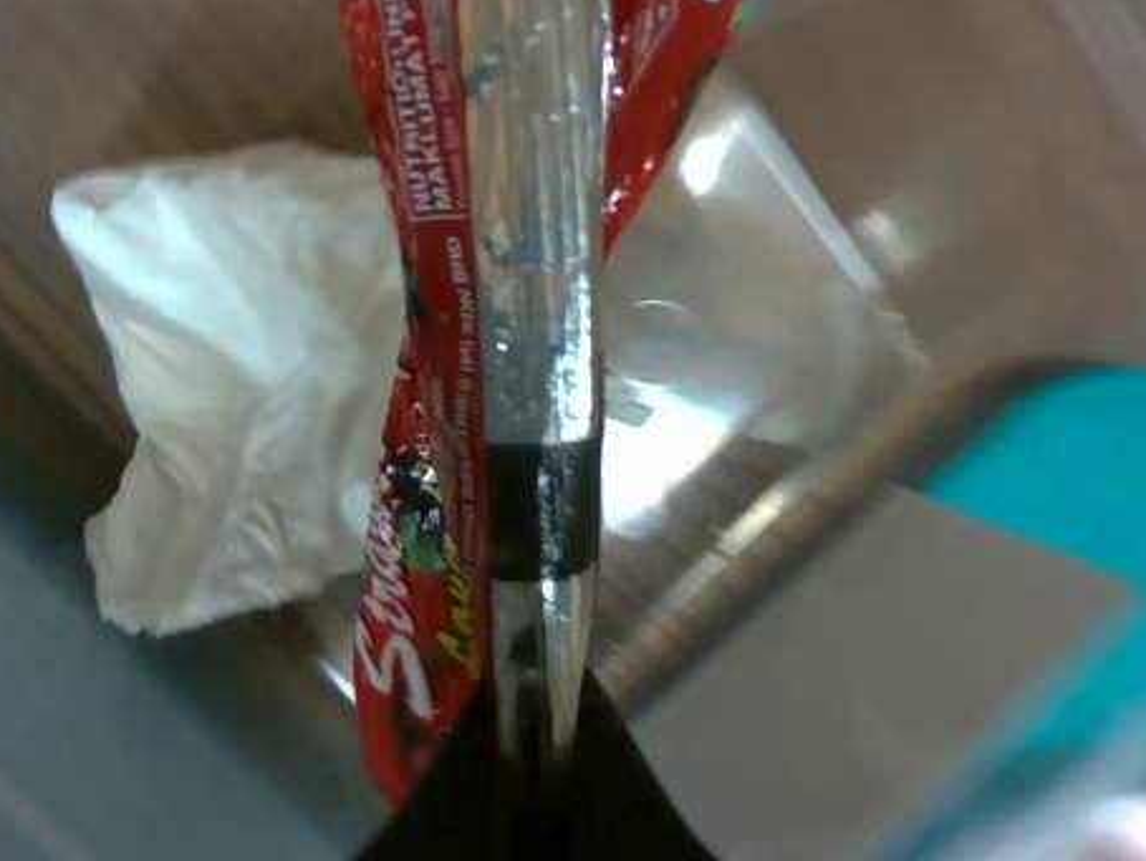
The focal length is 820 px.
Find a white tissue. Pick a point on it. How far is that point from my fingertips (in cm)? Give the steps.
Where the fingertips would meet: pixel (535, 699), depth ~ 9.5 cm
White tissue: pixel (233, 253), depth ~ 15.0 cm
Ahead = object depth - fingertip depth = 15.0 - 9.5 = 5.5 cm
Right of the fingertips ~ -5.6 cm
Down from the fingertips ~ -6.2 cm
Total distance = sqrt(ahead**2 + right**2 + down**2) = sqrt(5.5**2 + (-5.6)**2 + (-6.2)**2) = 10.0 cm
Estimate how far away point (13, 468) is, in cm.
17.3
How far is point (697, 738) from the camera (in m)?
0.178
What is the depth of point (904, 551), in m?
0.182
